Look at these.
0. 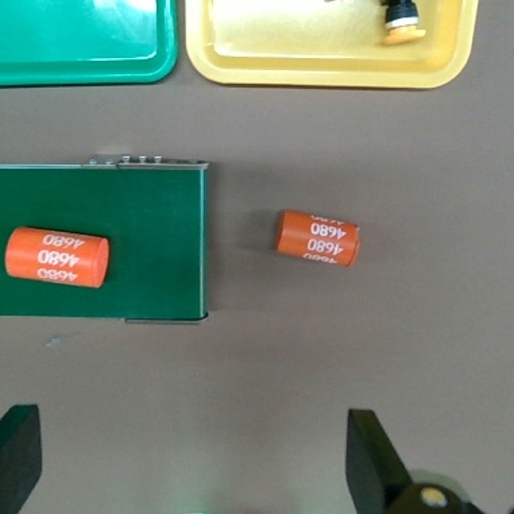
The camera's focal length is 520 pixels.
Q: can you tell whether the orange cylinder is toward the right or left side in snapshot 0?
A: left
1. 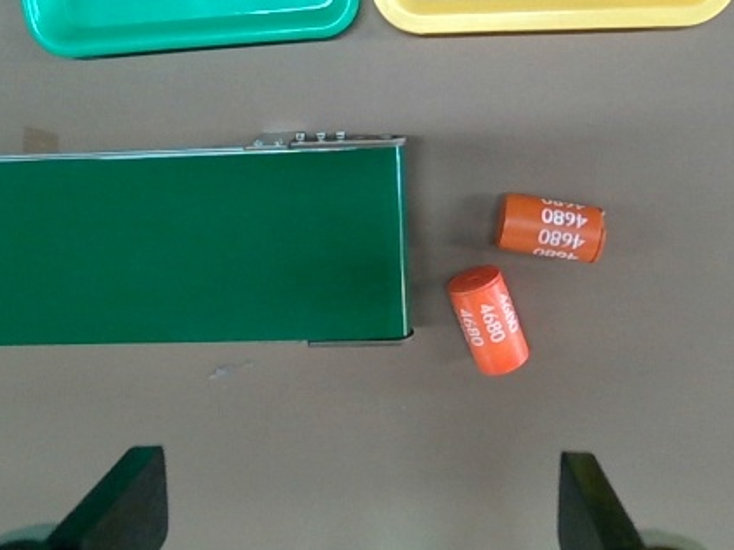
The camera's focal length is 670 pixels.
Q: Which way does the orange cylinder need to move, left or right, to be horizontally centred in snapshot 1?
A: left
